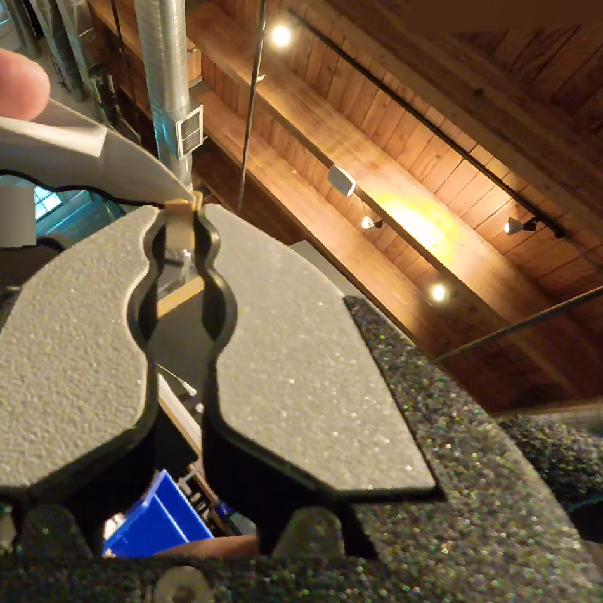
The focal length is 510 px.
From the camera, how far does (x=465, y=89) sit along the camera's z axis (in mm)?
2917

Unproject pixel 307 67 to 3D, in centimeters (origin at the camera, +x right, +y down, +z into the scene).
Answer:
(2.1, -192.4, 411.3)

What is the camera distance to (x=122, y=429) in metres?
0.069

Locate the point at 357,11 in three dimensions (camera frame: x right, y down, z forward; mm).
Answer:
(303, -1705, 2973)

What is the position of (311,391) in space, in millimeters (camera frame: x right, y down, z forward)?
(0, 13, 81)

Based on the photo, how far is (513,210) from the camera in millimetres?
3722

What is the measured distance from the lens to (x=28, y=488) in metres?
0.060

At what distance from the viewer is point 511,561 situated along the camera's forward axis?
0.067 meters

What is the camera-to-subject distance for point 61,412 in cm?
6.8

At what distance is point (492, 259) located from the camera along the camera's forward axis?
4077 millimetres

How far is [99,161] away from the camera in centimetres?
13.0

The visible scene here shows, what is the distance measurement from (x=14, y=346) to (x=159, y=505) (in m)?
0.545

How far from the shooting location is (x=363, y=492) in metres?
0.070
